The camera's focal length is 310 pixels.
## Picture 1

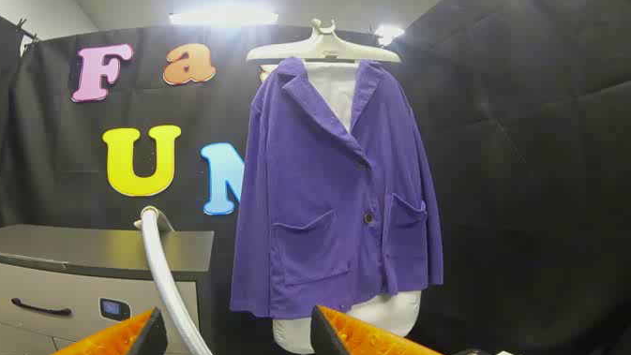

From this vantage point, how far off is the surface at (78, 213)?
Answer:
86.5 cm.
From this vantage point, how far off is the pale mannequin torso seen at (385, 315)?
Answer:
53.4 cm.
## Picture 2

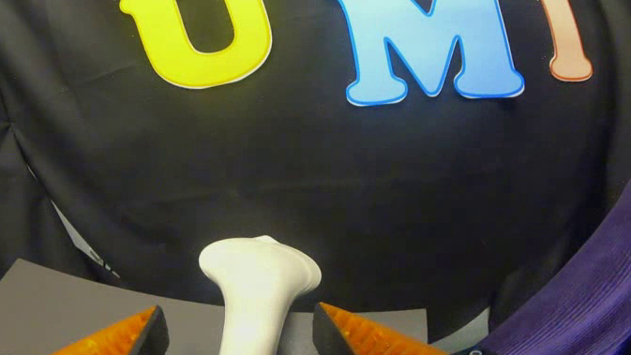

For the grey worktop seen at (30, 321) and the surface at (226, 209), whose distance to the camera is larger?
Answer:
The surface at (226, 209).
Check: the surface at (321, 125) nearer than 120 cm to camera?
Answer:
Yes.
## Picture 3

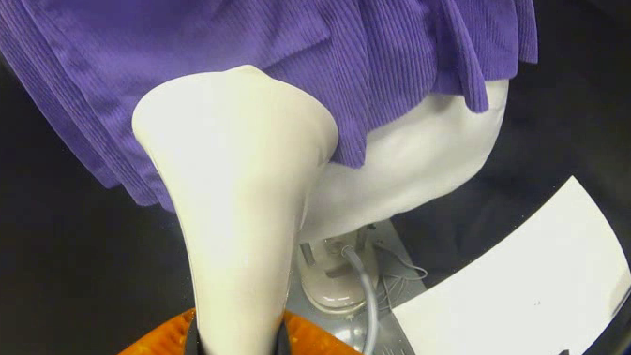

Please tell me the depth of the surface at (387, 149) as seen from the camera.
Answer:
21.8 cm.
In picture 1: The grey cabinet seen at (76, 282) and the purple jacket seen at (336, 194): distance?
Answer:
47.1 cm.
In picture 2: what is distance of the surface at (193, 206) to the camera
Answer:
68.3 cm.
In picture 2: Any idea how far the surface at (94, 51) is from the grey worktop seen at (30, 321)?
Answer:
61.8 cm.
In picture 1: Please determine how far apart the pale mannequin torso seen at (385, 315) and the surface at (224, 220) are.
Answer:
69.5 cm.
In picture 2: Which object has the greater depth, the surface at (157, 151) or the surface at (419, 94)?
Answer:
The surface at (157, 151).
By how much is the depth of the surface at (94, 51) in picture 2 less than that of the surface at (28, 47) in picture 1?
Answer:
34.5 cm.
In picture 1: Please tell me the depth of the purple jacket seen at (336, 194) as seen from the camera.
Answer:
58.9 cm.
